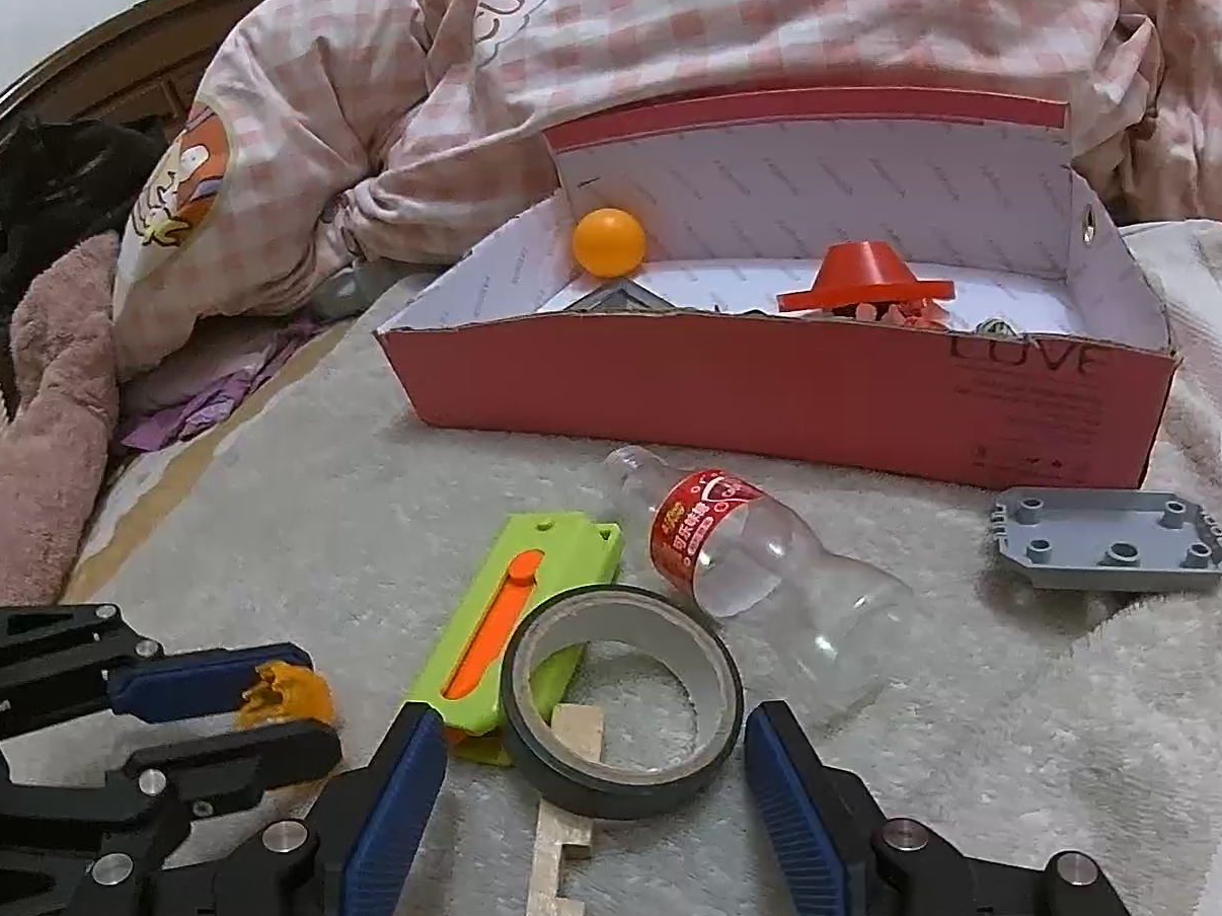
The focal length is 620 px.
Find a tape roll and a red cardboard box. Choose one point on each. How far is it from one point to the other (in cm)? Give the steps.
Tape roll: at (626, 615), depth ≈ 13.6 cm
Red cardboard box: at (739, 185), depth ≈ 27.0 cm
Gap in the image plane ≈ 21.0 cm
Depth gap = 27.0 - 13.6 = 13.4 cm
Distance = sqrt(gap in the image plane^2 + depth gap^2) = sqrt(21.0^2 + 13.4^2) = 24.9 cm
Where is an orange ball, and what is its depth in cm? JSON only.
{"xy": [609, 240], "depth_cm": 29.9}
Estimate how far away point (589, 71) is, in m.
0.265
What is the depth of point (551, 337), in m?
0.192
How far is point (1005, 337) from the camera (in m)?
0.121
